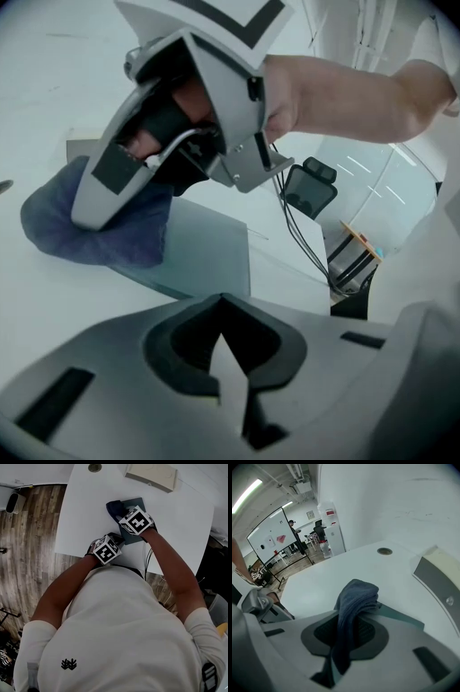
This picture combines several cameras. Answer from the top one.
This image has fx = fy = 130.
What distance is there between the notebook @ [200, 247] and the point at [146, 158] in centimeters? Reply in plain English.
About 10.1 cm.
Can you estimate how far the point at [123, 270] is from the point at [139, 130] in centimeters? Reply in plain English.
Roughly 10.6 cm.
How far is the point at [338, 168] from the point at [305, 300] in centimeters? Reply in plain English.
It's about 246.8 cm.
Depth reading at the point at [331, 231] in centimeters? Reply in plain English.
It's roughly 204.6 cm from the lens.
